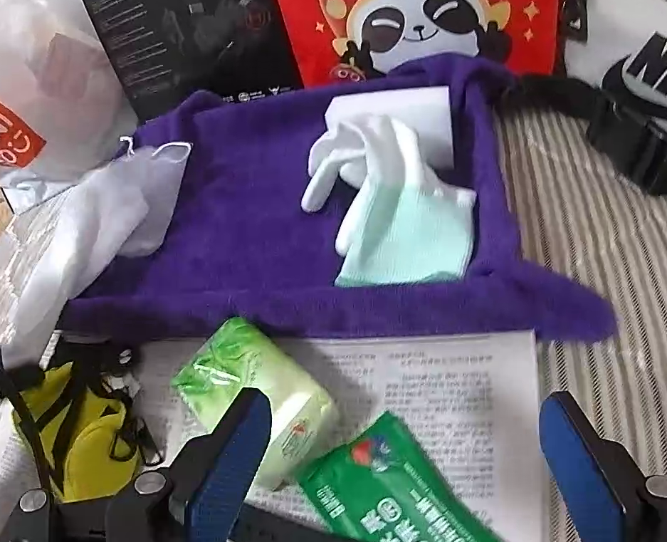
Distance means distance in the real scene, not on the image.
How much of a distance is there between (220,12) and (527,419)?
396mm

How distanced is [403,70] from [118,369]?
30.5cm

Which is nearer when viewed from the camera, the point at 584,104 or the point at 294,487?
the point at 294,487

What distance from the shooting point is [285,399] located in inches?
7.27

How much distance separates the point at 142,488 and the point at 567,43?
375 mm

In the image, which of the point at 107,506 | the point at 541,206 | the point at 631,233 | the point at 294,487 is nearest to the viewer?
the point at 107,506

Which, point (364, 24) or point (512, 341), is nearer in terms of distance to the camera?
point (512, 341)

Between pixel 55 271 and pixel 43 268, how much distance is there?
14 mm

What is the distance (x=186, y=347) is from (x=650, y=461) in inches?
10.10

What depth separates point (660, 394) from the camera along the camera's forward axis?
0.158 meters

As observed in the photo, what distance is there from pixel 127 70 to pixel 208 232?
0.250 meters

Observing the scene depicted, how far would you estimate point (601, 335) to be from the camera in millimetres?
182

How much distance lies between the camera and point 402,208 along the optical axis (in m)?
0.235

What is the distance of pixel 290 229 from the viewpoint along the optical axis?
0.937ft

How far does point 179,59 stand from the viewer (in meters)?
0.385

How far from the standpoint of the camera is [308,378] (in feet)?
0.639

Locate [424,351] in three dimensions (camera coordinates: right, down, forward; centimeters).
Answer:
(4.4, 3.9, 20.7)

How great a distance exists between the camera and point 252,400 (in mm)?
109

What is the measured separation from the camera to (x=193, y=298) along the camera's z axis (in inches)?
9.11

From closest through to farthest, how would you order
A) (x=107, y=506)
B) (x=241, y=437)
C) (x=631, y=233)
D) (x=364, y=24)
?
(x=107, y=506) < (x=241, y=437) < (x=631, y=233) < (x=364, y=24)

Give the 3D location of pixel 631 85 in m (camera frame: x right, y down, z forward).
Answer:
(0.204, -0.136, 0.235)

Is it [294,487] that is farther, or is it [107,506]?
[294,487]

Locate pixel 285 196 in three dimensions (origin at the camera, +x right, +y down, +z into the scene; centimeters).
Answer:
(-3.5, -5.3, 30.9)
